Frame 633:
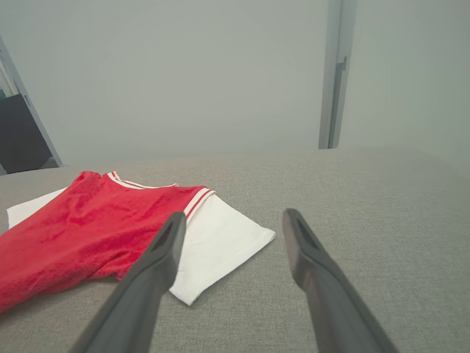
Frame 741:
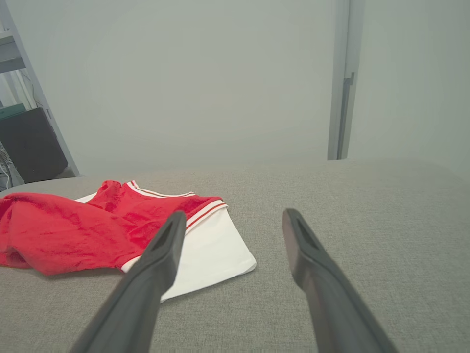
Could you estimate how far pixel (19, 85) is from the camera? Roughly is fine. 2538 mm
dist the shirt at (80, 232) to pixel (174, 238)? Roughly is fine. 272 mm
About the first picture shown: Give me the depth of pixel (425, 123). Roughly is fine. 740 mm
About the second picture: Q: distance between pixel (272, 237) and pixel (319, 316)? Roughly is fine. 232 mm
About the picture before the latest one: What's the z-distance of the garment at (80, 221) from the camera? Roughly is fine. 287 mm
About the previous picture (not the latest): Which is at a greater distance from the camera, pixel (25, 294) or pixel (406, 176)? Pixel (406, 176)
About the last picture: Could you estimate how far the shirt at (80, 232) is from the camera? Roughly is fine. 292 mm
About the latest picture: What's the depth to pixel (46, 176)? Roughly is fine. 1611 mm
